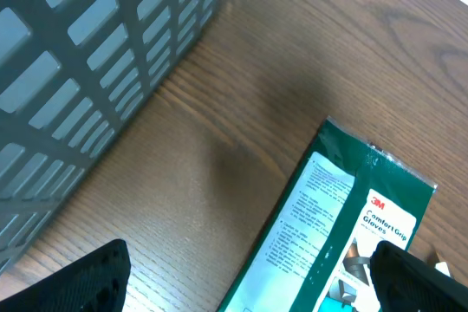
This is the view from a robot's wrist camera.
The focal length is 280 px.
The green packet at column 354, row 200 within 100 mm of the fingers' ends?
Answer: No.
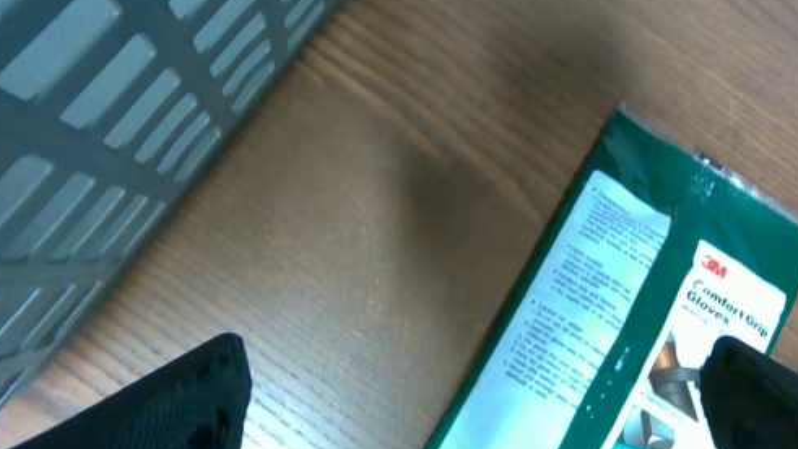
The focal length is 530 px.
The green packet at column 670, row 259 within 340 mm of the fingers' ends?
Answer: Yes.
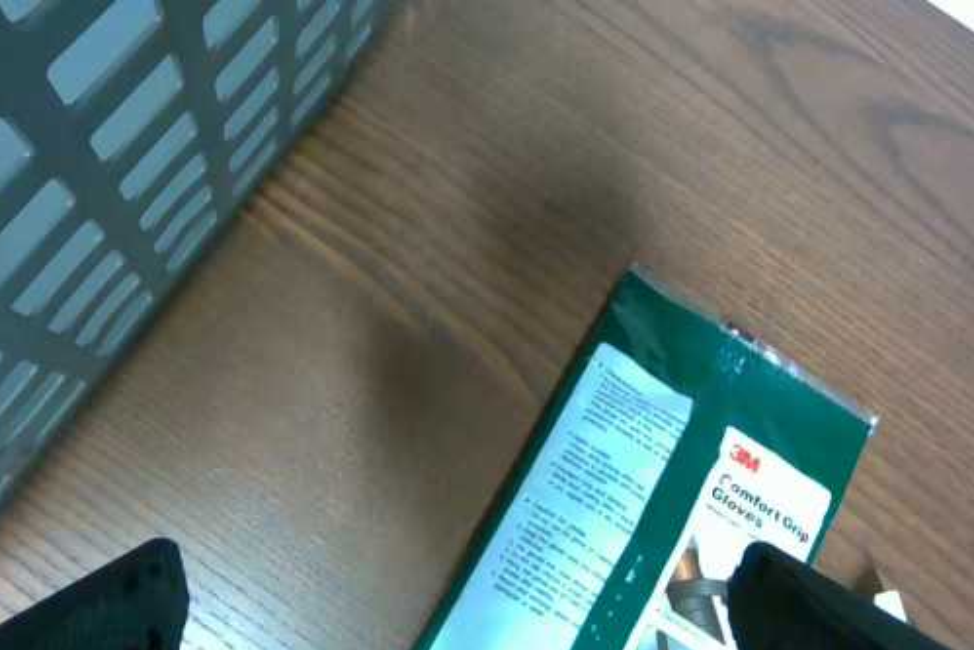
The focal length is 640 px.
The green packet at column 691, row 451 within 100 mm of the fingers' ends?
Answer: No.
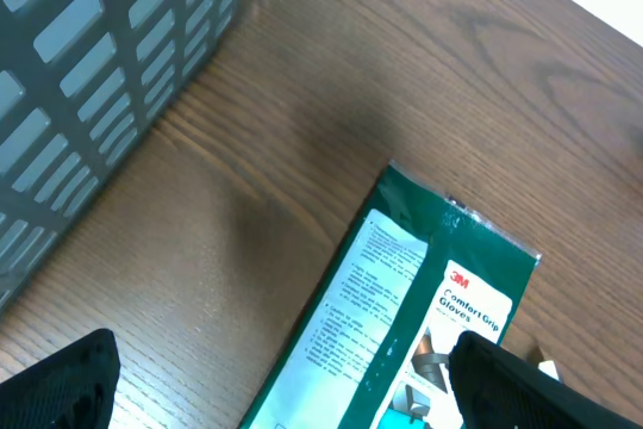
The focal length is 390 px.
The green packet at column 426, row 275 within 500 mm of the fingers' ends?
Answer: Yes.
